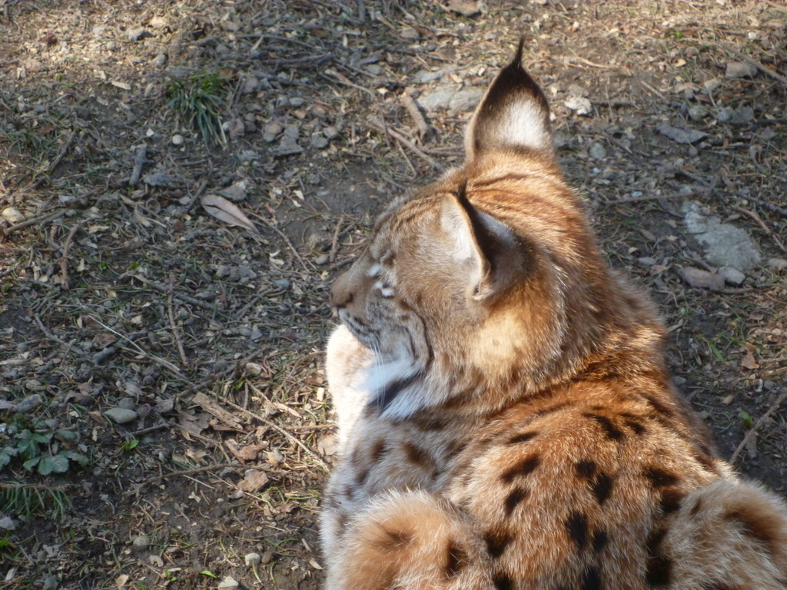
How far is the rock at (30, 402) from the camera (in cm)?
354.8
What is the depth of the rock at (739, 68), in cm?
403.2
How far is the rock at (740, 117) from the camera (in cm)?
395.8
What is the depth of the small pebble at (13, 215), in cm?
380.6
